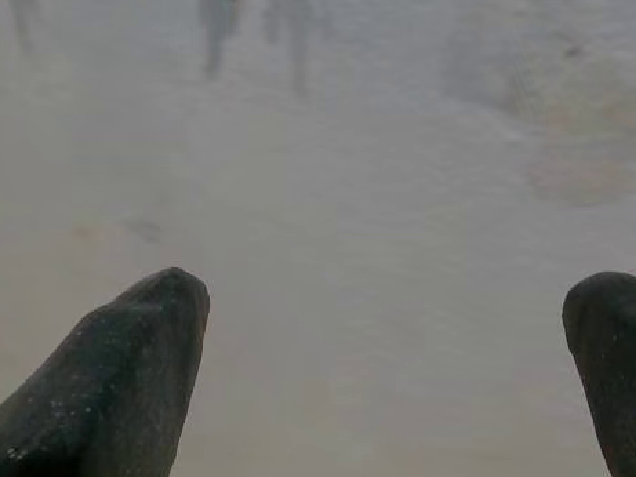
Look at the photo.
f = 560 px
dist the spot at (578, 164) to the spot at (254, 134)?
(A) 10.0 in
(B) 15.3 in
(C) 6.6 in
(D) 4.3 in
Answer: (C)
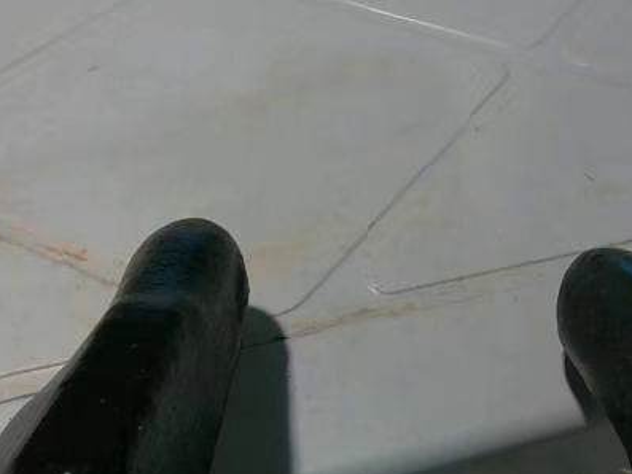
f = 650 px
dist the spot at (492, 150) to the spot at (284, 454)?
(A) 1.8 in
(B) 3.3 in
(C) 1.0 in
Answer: (B)
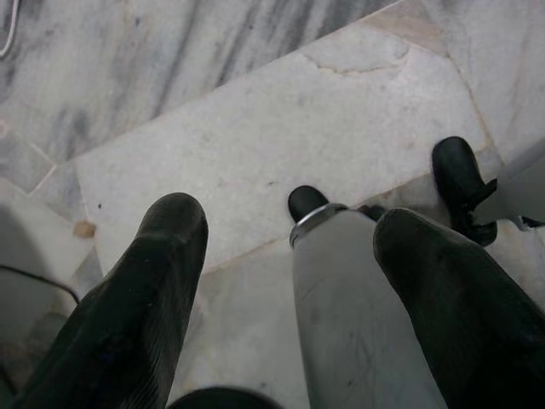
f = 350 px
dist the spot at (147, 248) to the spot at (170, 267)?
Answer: 0.3 in
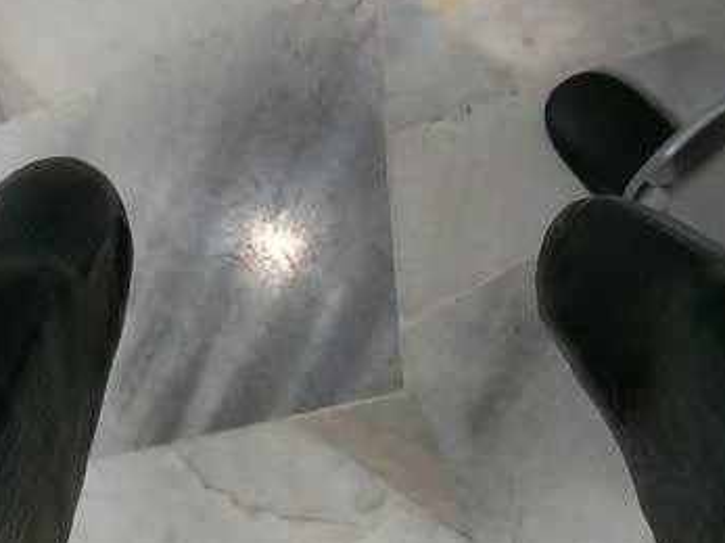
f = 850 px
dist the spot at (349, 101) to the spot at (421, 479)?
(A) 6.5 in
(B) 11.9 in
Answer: (B)
